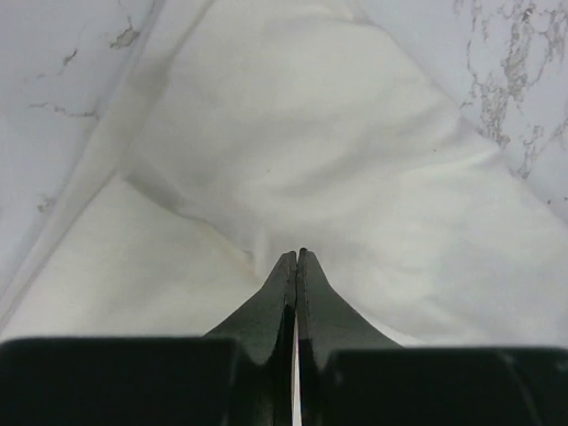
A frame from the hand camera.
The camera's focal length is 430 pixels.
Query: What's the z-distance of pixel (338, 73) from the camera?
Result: 21.0 centimeters.
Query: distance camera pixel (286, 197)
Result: 20.9 centimeters.
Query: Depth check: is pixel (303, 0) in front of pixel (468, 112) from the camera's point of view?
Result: Yep.
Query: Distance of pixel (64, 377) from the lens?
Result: 3.3 centimeters.
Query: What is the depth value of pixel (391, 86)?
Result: 22.6 centimeters.
